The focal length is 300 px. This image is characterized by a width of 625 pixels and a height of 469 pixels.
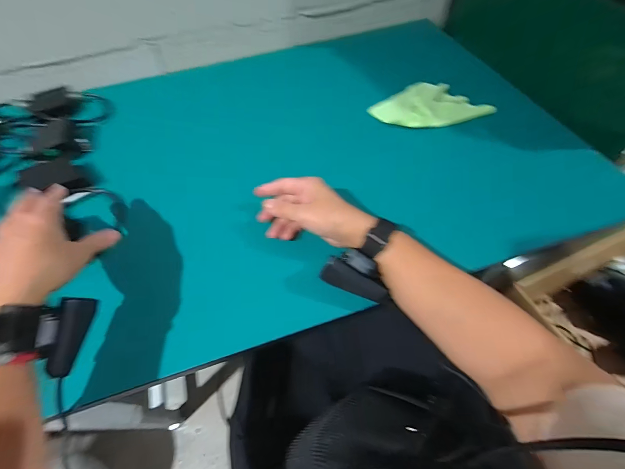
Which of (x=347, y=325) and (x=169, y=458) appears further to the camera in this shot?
(x=169, y=458)

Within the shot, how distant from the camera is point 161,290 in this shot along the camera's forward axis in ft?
1.347

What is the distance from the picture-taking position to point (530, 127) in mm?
473

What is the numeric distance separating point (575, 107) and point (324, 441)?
682 mm

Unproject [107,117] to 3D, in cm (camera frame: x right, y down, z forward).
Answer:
(-37.4, -21.5, 54.7)

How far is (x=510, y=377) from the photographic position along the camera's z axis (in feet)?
0.807

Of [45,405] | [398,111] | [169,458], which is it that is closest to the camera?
[45,405]

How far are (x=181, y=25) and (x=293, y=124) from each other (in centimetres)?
30.6

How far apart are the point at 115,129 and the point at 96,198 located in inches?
6.63

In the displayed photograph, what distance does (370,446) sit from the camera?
29.6 centimetres

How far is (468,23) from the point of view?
0.683 meters

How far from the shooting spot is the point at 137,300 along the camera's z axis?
0.375m

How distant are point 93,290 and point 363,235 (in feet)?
1.026

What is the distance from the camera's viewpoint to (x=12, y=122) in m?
0.525

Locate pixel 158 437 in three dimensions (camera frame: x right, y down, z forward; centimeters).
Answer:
(-47.5, 62.6, 92.1)

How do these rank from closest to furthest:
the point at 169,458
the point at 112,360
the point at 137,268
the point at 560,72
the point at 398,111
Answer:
the point at 112,360
the point at 137,268
the point at 398,111
the point at 560,72
the point at 169,458

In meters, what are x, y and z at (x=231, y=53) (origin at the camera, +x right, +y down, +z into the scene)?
(-0.175, -0.391, 0.646)

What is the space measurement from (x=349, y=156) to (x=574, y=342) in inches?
26.76

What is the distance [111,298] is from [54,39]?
50.3 cm

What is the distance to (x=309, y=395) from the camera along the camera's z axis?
0.439 metres

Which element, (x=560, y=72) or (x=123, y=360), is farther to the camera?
(x=560, y=72)

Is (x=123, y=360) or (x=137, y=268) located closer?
(x=123, y=360)

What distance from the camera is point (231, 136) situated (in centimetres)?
55.0
